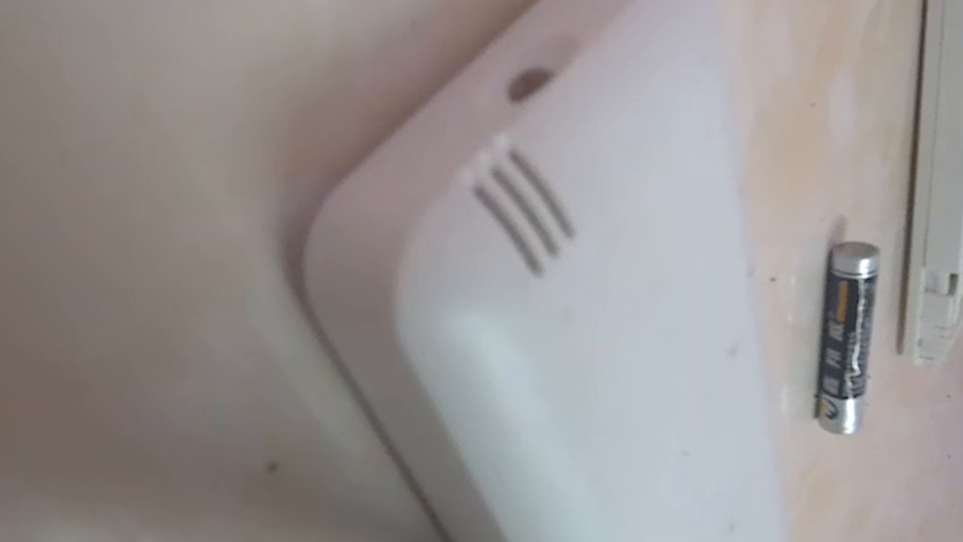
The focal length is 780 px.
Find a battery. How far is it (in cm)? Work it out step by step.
Position in the image: (851, 273)
Edge pixels: (836, 432), (856, 242)
Size in pixels = √((856 - 836)² + (432 - 242)²) = 191 px
Physical size ≈ 4.3 cm
Depth = focal length × physical size / size in pixels = 780 × 4.3 / 191 = 17.6 cm
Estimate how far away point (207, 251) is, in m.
0.064
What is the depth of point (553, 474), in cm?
7.9
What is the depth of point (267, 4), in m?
0.063
